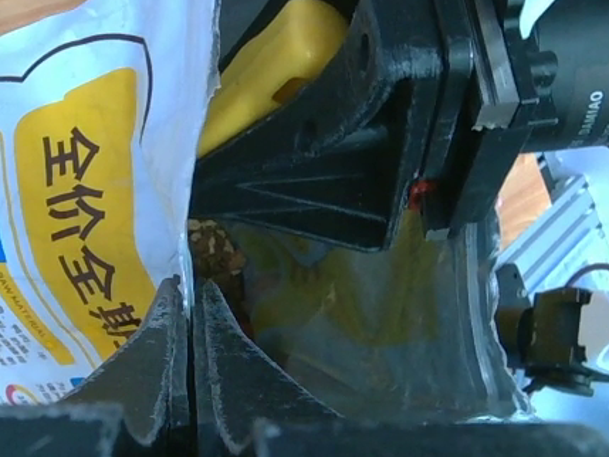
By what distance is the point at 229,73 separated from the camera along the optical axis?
0.185m

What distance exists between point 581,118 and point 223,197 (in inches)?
3.92

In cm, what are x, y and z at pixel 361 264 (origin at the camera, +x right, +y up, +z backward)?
(2.1, -1.4, -24.8)

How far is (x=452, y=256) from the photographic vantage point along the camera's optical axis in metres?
0.210

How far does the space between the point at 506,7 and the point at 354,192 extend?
3.05 inches

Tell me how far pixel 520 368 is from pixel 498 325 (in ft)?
0.155

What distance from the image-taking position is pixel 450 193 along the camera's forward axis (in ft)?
0.557

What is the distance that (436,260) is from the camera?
21.6 cm

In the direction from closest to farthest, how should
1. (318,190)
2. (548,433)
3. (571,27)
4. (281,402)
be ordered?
(548,433)
(281,402)
(571,27)
(318,190)

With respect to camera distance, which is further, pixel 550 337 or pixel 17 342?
pixel 550 337

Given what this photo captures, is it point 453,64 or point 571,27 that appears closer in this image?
point 453,64

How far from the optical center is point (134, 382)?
83mm

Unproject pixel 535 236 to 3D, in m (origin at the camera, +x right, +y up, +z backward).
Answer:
(0.267, -0.009, -0.782)

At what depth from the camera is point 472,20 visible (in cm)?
12.3

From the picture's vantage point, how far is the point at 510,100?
12.0 centimetres

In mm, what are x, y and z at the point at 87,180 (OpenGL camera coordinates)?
(-59, 13, -159)

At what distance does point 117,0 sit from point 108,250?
69mm

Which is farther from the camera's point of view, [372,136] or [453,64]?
[372,136]

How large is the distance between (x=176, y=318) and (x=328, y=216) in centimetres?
9.6

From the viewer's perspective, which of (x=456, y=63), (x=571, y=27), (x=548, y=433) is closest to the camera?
(x=548, y=433)

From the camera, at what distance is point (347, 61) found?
0.444ft

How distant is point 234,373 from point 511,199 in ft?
2.323

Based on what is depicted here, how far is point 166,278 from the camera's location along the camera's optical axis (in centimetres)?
14.2
